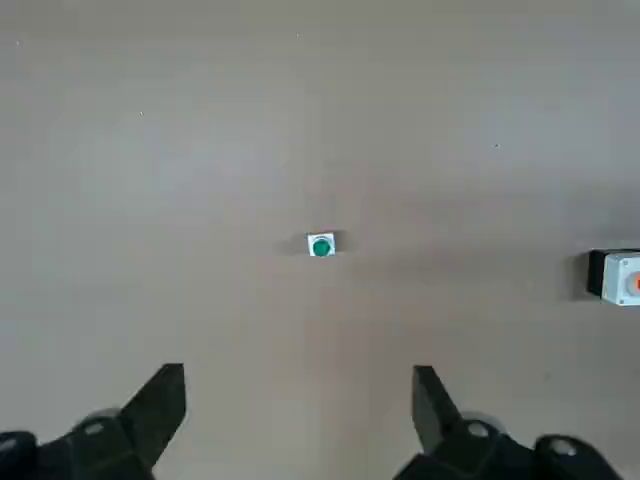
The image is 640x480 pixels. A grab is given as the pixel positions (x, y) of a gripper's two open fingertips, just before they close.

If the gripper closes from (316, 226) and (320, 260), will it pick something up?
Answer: Yes

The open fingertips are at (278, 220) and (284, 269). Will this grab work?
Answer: No

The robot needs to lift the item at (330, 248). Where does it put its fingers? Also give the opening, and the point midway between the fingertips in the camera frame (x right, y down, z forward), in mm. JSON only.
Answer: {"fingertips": [[321, 227], [322, 259]], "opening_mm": 47, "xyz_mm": [0, -3, 563]}

